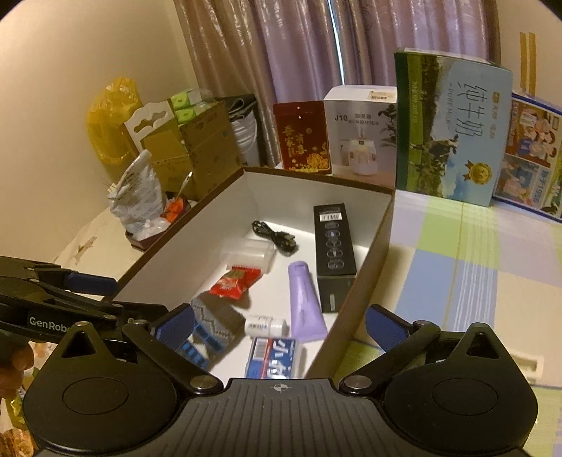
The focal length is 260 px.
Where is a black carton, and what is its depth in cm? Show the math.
Pixel: (336, 270)
Endpoints: (316, 259), (353, 255)
Size in the image = sqrt((353 - 316)^2 + (259 - 255)^2) = 37 px
Physical size: about 4.3 cm
Distance from the camera = focal length * physical size / size in the image = 260 * 4.3 / 37 = 30.2 cm
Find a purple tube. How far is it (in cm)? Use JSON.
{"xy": [307, 321], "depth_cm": 31.4}
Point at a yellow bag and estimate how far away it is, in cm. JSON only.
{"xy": [118, 102], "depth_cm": 106.2}
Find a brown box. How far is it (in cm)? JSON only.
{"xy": [182, 265], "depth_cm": 35.6}
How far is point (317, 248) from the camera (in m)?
0.306
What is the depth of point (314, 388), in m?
0.055
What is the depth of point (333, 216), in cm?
33.9
